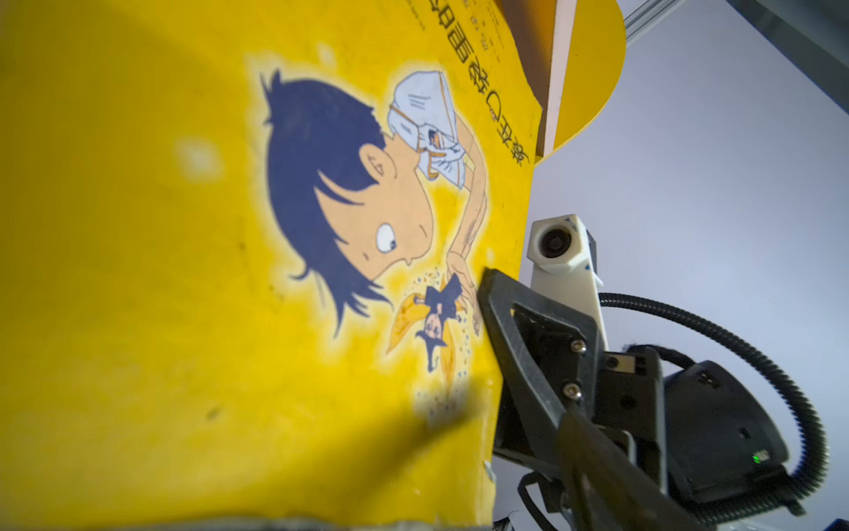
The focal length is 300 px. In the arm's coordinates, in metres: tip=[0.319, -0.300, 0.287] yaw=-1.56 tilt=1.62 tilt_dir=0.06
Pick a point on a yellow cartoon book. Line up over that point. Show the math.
Yellow cartoon book: at (269, 167)
Where the gripper would land: (426, 434)
Error right in the picture ≈ -0.079 m
Error up in the picture ≈ -0.009 m, ignoring height (the point only appears above the landing spot because of the viewpoint)
Picture right, in the arm's axes = (cos(yaw), sin(yaw)) = (cos(-1.56), sin(-1.56)) = (0.011, -1.000)
Picture up, in the arm's axes = (-sin(yaw), cos(yaw)) = (1.000, 0.011)
Move = error right · picture right + error up · picture up = -0.079 · (0.011, -1.000) + (-0.009) · (1.000, 0.011) = (-0.010, 0.079) m
Goal = tip + move = (0.319, -0.300) + (-0.010, 0.079) = (0.309, -0.221) m
Length of the move = √((-0.010)² + 0.079²) = 0.080 m
Lined up before moving (within 0.02 m)? 0.080 ≥ 0.02, so no
